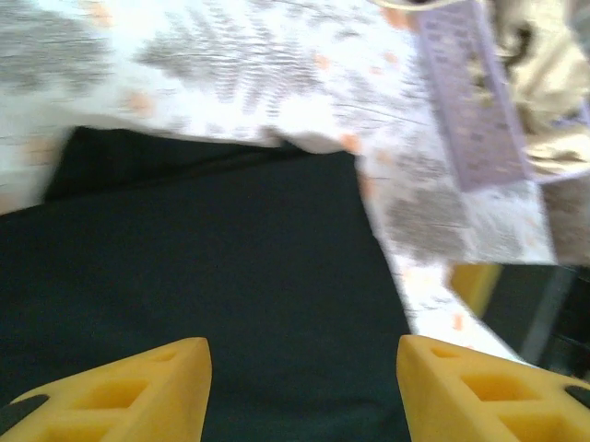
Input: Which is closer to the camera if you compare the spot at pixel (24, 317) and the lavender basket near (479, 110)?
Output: the spot at pixel (24, 317)
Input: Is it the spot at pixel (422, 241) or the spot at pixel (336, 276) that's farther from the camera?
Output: the spot at pixel (422, 241)
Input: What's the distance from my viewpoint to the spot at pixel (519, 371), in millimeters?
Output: about 69 mm
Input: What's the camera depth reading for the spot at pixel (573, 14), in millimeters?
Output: about 577 mm
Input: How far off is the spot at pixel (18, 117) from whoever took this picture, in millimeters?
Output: about 182 mm
